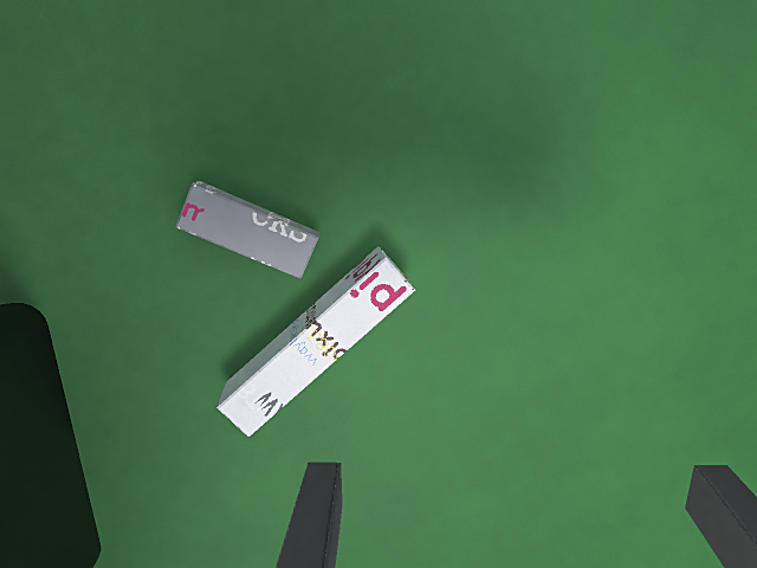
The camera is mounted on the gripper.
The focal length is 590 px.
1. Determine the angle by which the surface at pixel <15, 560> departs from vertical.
~0 degrees
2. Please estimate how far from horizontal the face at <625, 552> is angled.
~0 degrees
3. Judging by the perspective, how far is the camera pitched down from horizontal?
~76 degrees
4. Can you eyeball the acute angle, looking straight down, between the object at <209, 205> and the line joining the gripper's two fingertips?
~25 degrees
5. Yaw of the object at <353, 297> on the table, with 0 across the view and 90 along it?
~41 degrees
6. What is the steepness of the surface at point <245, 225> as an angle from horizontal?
~0 degrees
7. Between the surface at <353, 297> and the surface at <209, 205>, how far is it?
~6 cm
